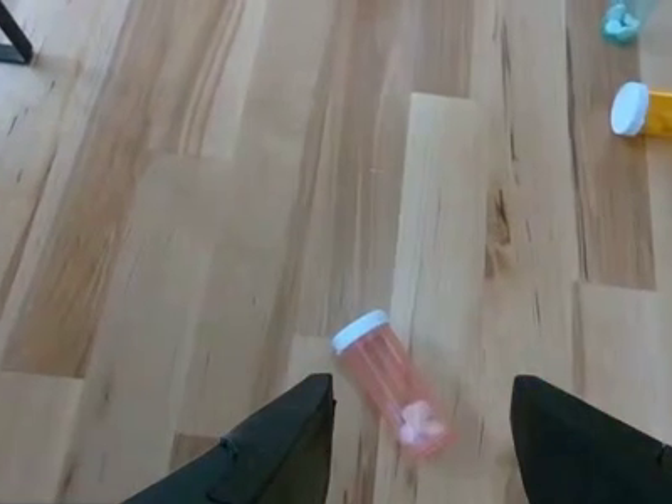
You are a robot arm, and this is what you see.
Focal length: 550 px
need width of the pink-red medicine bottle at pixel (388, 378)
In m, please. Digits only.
0.025
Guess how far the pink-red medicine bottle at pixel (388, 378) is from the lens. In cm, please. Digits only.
24.5
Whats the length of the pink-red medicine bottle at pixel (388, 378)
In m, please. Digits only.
0.067
